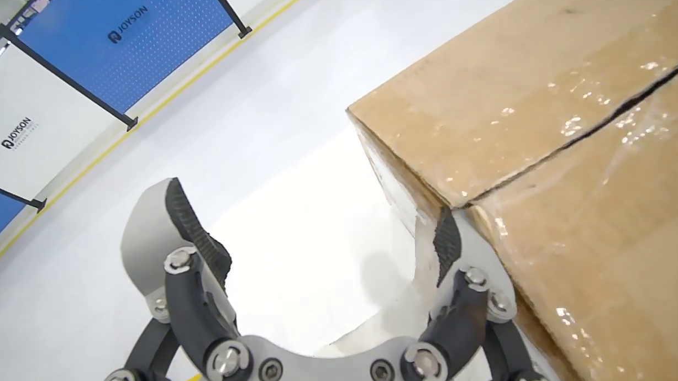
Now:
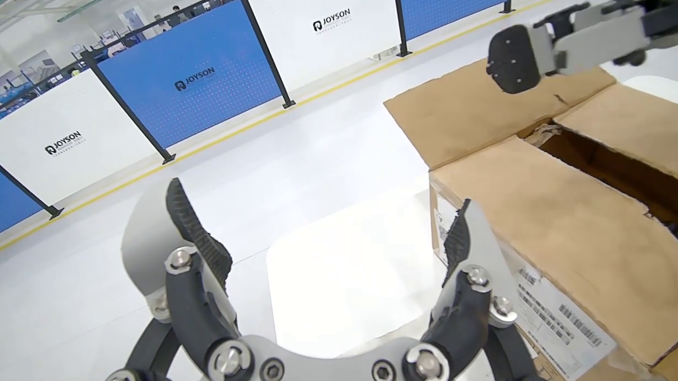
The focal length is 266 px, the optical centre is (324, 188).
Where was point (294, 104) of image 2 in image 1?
[250, 30]
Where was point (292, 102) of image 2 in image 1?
[248, 29]
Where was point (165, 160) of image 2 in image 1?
[128, 126]
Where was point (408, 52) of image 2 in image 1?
out of view
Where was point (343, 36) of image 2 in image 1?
out of view
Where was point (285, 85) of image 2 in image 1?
[235, 9]
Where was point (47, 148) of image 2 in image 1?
[3, 143]
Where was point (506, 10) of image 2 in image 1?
out of view
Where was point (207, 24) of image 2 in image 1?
out of view
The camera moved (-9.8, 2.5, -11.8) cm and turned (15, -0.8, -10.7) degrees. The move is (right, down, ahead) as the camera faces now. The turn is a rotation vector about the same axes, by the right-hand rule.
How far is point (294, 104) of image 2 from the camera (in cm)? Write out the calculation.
Same point in image 1: (250, 30)
Lens distortion: small
Without the rotation = (250, 30) rotated by (-15, 0.8, 10.7) degrees = (283, 104)
Parallax in x = 283 - 294 = -11 px
Pixels from centre = 283 - 324 = -41 px
Depth = (focal length × move right - pixels from centre × move ahead) / parallax = (266 × (-9.8) - (-41) × (-11.8)) / (-11) = (-2606.8 - 483.8) / (-11) = -3090.6 / (-11) = 281.0 cm
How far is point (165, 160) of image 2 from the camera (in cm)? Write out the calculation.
Same point in image 1: (128, 126)
Lens distortion: too large to triangulate
Estimated depth ≈ 280.3 cm
